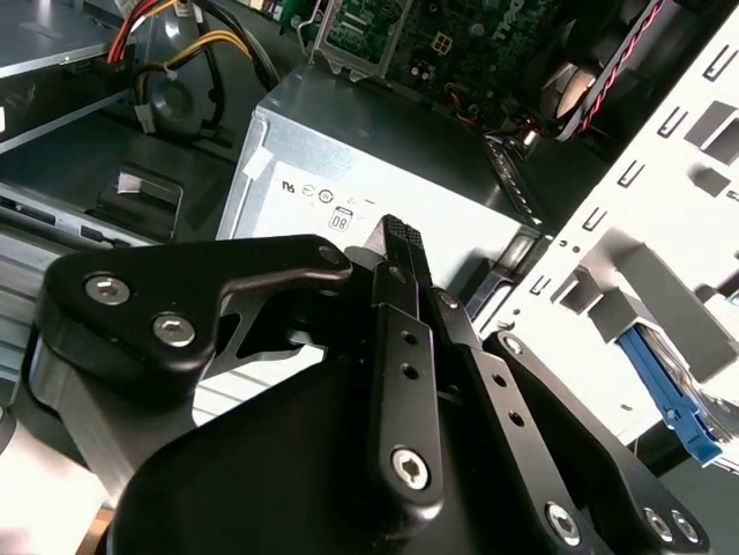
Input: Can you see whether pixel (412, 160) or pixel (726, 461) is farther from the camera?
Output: Pixel (726, 461)
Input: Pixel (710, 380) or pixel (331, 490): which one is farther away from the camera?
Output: Pixel (710, 380)
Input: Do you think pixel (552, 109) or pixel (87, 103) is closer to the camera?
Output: Pixel (552, 109)
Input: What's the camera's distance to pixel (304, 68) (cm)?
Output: 26.5 cm
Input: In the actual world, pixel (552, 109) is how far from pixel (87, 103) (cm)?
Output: 26.6 cm
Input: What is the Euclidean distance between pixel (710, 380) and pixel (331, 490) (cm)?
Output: 30.2 cm
